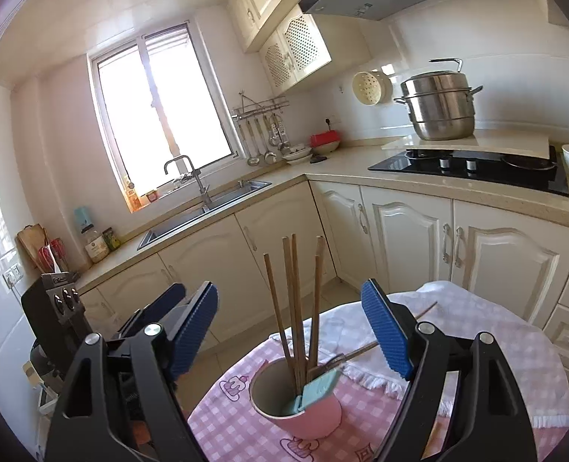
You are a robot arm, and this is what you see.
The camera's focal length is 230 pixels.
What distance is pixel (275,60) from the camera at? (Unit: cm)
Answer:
The camera is 129.3cm from pixel (275,60).
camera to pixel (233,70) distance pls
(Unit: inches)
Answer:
Roughly 54.7in.
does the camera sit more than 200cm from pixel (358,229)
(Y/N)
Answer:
N.
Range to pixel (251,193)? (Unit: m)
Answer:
Somewhere near 1.198m.
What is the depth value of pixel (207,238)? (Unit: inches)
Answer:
42.0in, roughly.
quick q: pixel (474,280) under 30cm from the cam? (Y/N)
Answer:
N.
